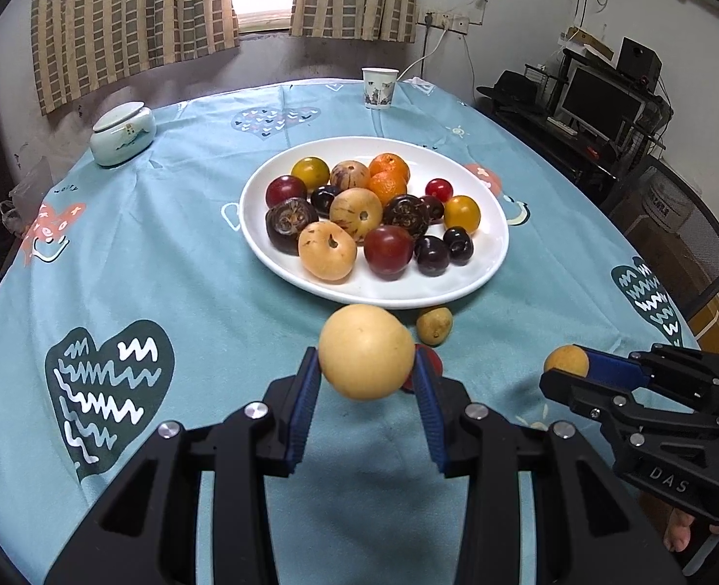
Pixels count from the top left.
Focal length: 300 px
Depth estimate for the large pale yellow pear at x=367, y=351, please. 10 cm
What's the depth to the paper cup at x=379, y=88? 48 cm
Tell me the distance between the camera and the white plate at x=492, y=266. 22 cm
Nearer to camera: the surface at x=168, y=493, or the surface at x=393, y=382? the surface at x=168, y=493
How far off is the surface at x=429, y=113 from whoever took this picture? 51 cm
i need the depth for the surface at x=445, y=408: 8 cm
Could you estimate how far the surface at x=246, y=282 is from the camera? 24 cm
